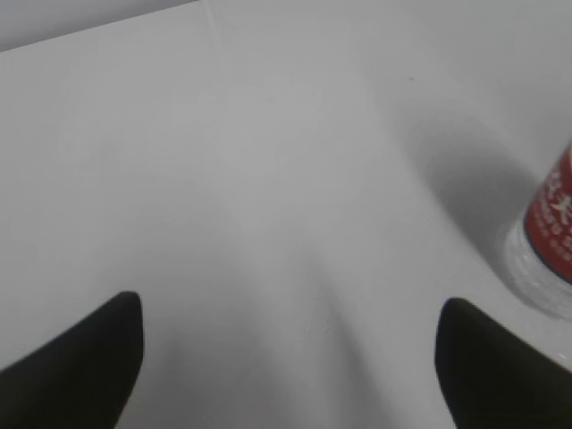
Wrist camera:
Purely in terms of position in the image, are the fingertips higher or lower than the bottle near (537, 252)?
lower
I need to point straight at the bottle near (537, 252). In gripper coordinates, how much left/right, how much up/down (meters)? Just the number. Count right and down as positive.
(0.113, 0.023)
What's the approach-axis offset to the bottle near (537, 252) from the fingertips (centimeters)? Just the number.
8.2
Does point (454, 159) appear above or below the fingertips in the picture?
above
